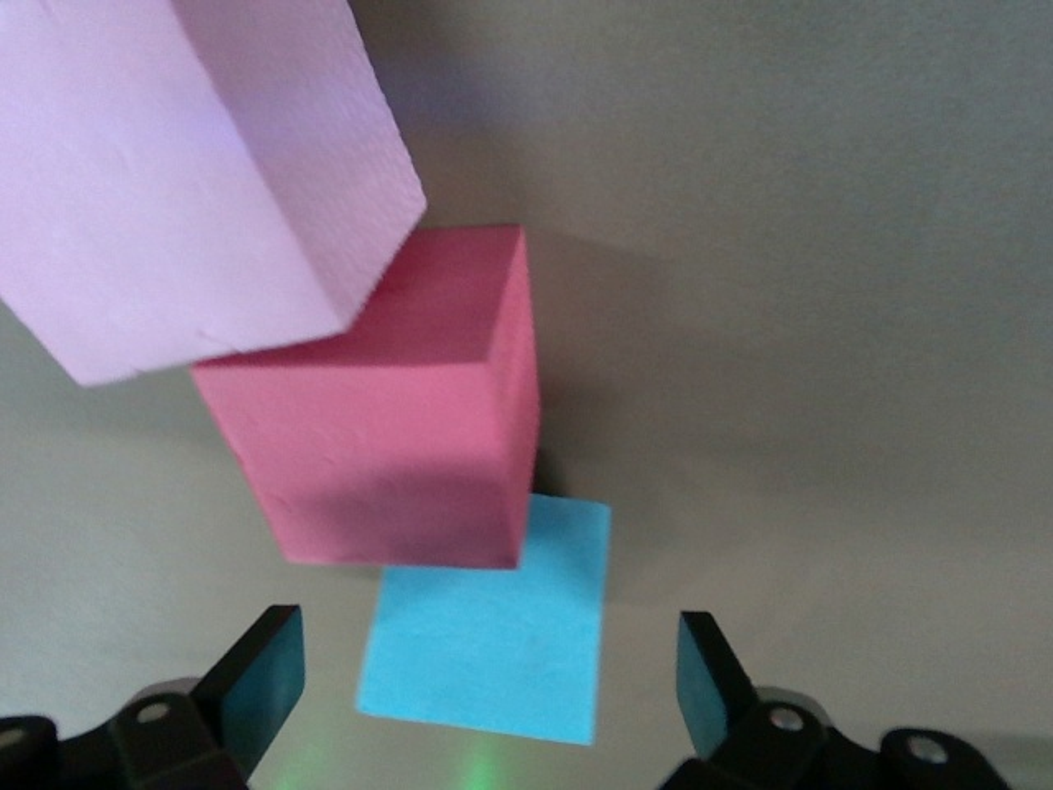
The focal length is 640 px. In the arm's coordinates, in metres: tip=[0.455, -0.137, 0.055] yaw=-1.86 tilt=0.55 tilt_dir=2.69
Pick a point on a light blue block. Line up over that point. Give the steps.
Light blue block: at (491, 632)
Going straight down, the gripper lands at: (491, 643)
Offset right in the picture ≈ 0.000 m
Offset up in the picture ≈ 0.001 m
Picture right, in the arm's axes = (cos(yaw), sin(yaw)) = (cos(-1.86), sin(-1.86)) = (-0.285, -0.958)
Picture up, in the arm's axes = (-sin(yaw), cos(yaw)) = (0.958, -0.285)
Move = offset right × picture right + offset up × picture up = 0.000 × (-0.285, -0.958) + 0.001 × (0.958, -0.285) = (0.001, 0.000) m
Target = tip + move = (0.455, -0.137) + (0.001, 0.000) = (0.456, -0.137) m
Length of the move = √(0.001² + 0.000²) = 0.001 m
Already lined up (within 0.02 m)? 0.001 < 0.02, so yes
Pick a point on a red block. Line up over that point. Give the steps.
Red block: at (387, 420)
Going straight down, the gripper lands at: (491, 643)
Offset right in the picture ≈ -0.016 m
Offset up in the picture ≈ 0.072 m
Picture right, in the arm's axes = (cos(yaw), sin(yaw)) = (cos(-1.86), sin(-1.86)) = (-0.285, -0.958)
Picture up, in the arm's axes = (-sin(yaw), cos(yaw)) = (0.958, -0.285)
Move = offset right × picture right + offset up × picture up = -0.016 × (-0.285, -0.958) + 0.072 × (0.958, -0.285) = (0.074, -0.005) m
Target = tip + move = (0.455, -0.137) + (0.074, -0.005) = (0.529, -0.142) m
Length of the move = √(0.074² + (-0.005)²) = 0.074 m
Already lined up (within 0.02 m)? 0.074 ≥ 0.02, so no
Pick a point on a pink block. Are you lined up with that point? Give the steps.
Pink block: at (183, 165)
Going straight down, the gripper lands at: (491, 643)
Offset right in the picture ≈ -0.040 m
Offset up in the picture ≈ 0.121 m
Picture right, in the arm's axes = (cos(yaw), sin(yaw)) = (cos(-1.86), sin(-1.86)) = (-0.285, -0.958)
Picture up, in the arm's axes = (-sin(yaw), cos(yaw)) = (0.958, -0.285)
Move = offset right × picture right + offset up × picture up = -0.040 × (-0.285, -0.958) + 0.121 × (0.958, -0.285) = (0.127, 0.004) m
Target = tip + move = (0.455, -0.137) + (0.127, 0.004) = (0.582, -0.133) m
Length of the move = √(0.127² + 0.004²) = 0.127 m
Lined up (within 0.02 m)? 0.127 ≥ 0.02, so no
